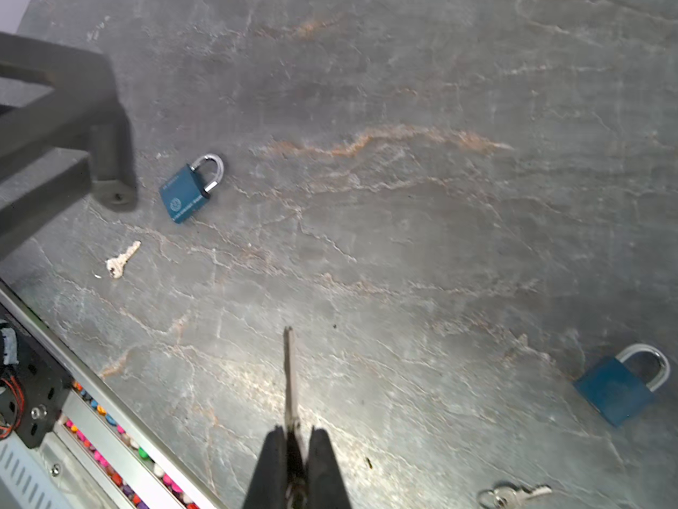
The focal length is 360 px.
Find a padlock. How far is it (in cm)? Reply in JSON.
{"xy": [611, 387], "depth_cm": 18.9}
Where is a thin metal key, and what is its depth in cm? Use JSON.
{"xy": [504, 500], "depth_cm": 20.3}
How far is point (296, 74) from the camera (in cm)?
30.5
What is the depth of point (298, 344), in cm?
26.5
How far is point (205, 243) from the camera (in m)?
0.310
